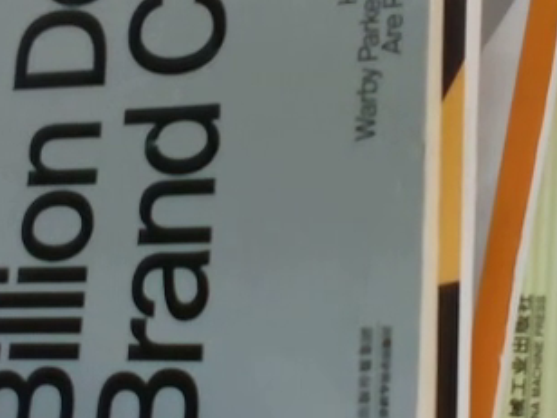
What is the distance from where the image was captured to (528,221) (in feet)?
0.859

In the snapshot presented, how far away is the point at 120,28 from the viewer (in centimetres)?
24.4

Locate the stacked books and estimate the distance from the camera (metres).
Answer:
(183, 187), 0.228 metres

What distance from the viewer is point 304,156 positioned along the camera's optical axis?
0.222 m

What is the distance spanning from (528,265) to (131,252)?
0.101 meters

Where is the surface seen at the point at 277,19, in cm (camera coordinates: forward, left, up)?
(23.3, 0.0, 4.0)

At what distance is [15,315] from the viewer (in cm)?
23.0

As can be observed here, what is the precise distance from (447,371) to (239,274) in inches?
1.90

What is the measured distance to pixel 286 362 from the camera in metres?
0.210

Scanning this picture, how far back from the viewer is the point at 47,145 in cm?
24.0

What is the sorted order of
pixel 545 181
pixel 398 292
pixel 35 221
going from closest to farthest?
1. pixel 398 292
2. pixel 35 221
3. pixel 545 181

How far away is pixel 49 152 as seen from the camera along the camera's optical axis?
0.240 meters

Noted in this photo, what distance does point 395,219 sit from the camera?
0.700ft

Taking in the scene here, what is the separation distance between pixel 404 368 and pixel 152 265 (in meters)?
0.057

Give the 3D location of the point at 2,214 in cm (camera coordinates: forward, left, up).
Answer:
(23.8, 6.0, -0.1)

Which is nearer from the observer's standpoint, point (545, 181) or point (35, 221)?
point (35, 221)

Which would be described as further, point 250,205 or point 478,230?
point 478,230

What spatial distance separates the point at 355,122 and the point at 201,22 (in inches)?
1.67
